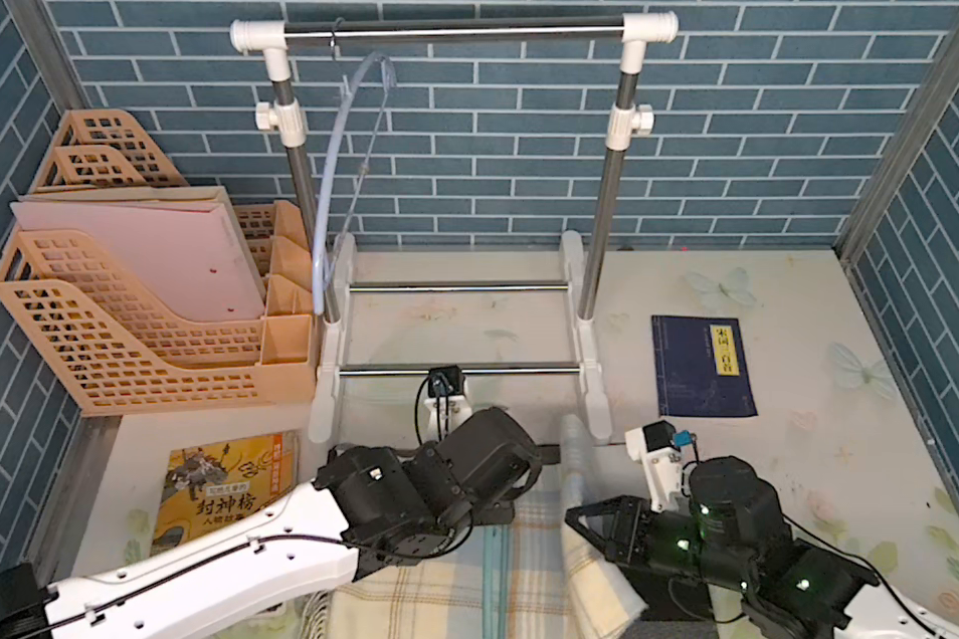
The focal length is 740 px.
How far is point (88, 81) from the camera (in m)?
1.027
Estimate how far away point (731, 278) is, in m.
1.212
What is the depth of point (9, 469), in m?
0.915
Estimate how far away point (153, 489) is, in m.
0.965
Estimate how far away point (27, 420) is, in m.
0.944
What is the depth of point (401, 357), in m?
1.100
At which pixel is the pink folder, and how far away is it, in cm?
(189, 261), 92.0 cm
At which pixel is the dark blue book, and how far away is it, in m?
(703, 365), 1.086 m
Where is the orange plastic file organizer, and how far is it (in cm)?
(109, 348), 91.7 cm
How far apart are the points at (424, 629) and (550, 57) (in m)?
0.738
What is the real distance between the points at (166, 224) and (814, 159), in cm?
94.0
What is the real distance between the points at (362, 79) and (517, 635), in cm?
63.9
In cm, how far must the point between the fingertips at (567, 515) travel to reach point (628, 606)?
10.7
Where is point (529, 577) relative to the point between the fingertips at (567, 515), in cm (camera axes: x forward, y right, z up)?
7.2, -3.5, -9.1
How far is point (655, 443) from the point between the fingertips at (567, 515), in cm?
12.6
